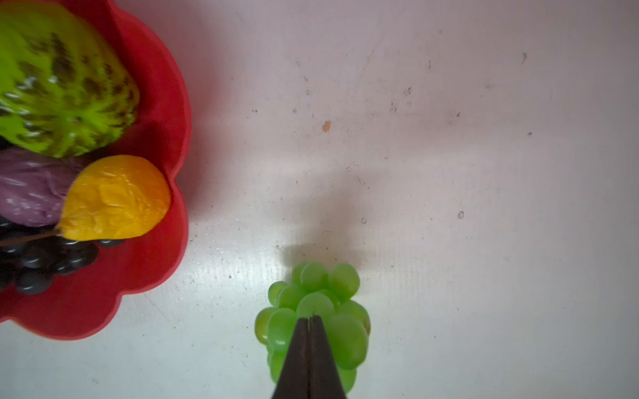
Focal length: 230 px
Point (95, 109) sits 12.7 cm from the camera.
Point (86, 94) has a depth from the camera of 11.9 cm.
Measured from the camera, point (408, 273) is 20.3 cm away.
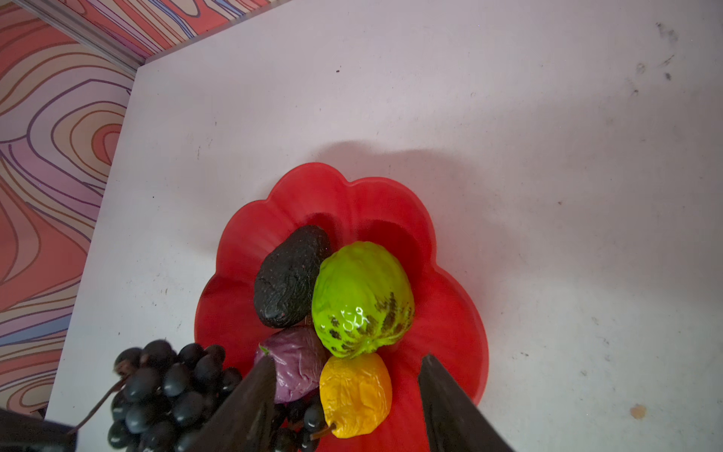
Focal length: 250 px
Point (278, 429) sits 19.7 cm from the camera.
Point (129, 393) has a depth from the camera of 16.3 cm.
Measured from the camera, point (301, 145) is 29.9 cm away.
